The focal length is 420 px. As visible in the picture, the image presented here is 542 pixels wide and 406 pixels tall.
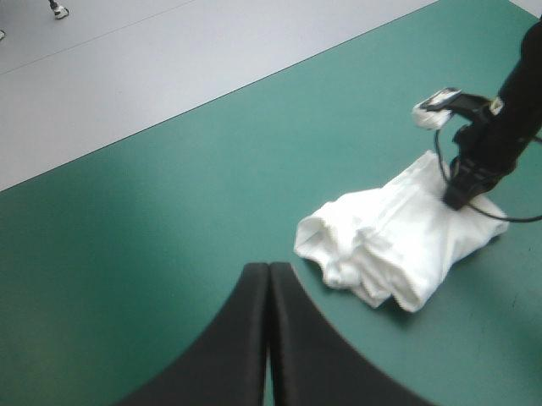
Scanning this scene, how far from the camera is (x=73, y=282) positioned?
560 mm

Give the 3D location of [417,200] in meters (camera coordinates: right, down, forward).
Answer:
(0.193, 0.023, 0.543)

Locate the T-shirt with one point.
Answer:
(389, 245)

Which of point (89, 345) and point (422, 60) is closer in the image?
point (89, 345)

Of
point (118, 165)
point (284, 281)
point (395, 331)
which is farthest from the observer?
point (118, 165)

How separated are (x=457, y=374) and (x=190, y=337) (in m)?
0.297

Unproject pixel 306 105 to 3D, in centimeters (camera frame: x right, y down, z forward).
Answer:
(6.6, -13.0, 70.3)

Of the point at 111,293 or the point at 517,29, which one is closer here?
the point at 111,293

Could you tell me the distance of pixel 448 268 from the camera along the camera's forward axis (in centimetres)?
50.1

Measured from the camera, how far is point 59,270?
0.573 m

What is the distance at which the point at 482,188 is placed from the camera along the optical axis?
0.492 m

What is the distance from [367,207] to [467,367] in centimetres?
20.8

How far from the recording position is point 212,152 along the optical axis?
26.17 inches

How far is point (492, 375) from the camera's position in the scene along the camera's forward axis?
441mm

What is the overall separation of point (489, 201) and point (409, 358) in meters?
0.229

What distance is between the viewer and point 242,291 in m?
0.097

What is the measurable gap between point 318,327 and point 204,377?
2.6 cm

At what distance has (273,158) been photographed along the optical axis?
25.36 inches
